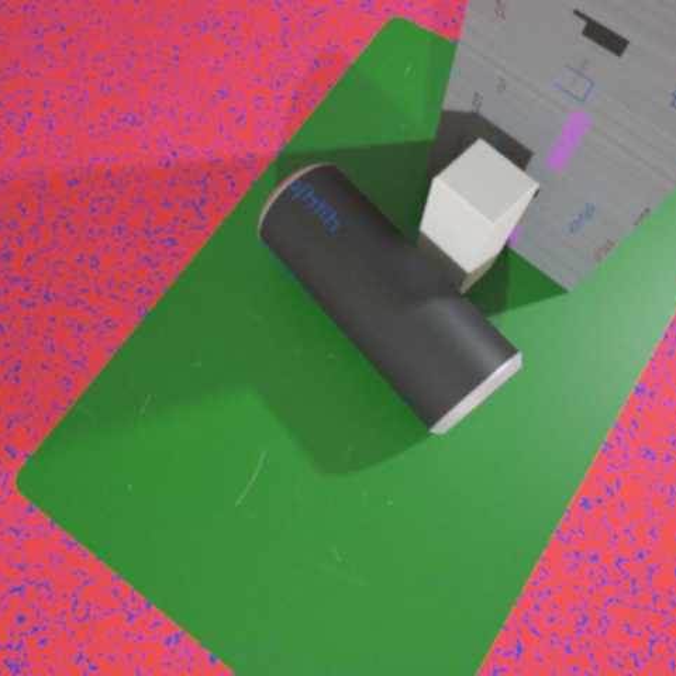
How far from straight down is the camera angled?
18 deg
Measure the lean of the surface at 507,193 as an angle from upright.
90 deg
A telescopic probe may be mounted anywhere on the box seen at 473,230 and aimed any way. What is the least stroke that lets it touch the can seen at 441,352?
0.5 centimetres
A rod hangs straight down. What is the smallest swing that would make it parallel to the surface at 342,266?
62 deg
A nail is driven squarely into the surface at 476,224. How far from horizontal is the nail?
1 deg
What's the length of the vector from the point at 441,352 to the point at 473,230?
5.2 centimetres
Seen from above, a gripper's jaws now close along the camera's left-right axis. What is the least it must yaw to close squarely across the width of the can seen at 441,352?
39 deg
